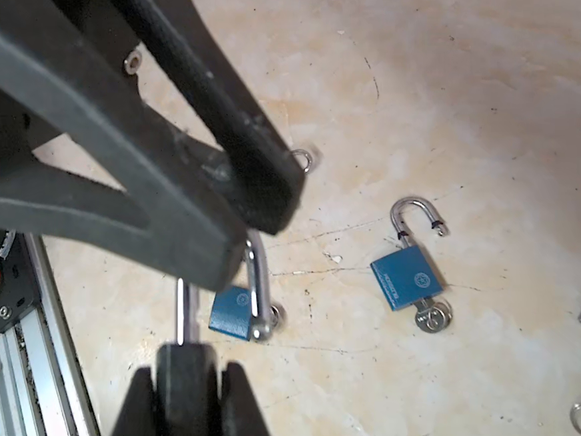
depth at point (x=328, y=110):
443 millimetres
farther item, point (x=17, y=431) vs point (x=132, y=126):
point (x=17, y=431)
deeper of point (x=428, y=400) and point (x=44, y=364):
point (x=44, y=364)
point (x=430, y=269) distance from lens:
370 millimetres
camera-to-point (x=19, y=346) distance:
425 millimetres
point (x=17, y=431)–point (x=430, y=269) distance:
379 millimetres
